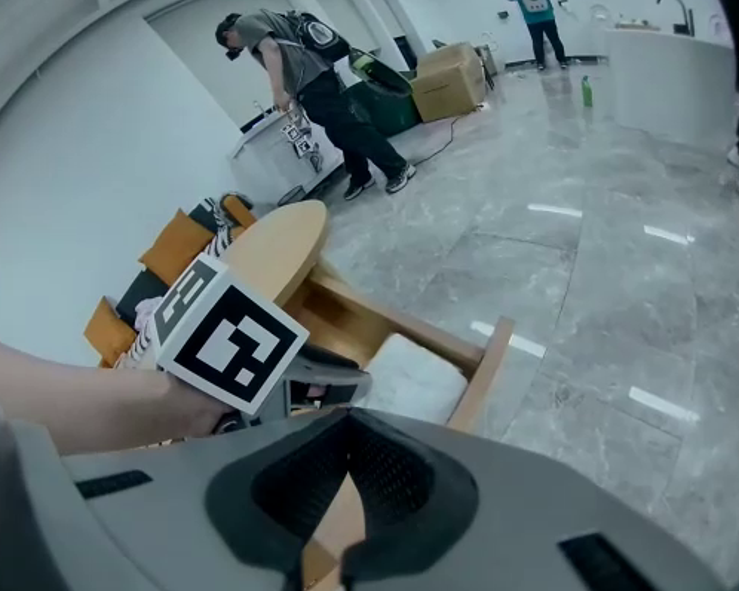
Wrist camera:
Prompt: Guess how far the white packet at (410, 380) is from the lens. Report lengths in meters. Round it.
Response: Around 0.23 meters.

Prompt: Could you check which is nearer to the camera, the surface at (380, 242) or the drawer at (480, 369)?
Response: The nearer one is the drawer at (480, 369).

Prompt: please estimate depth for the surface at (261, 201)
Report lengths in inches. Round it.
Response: Roughly 73 inches from the viewpoint.

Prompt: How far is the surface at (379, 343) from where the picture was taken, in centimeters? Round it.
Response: The depth is 31 centimeters.

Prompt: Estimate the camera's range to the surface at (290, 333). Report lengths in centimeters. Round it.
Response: It's about 13 centimeters away.

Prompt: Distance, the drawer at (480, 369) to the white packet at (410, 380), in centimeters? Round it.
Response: It comes to 7 centimeters.

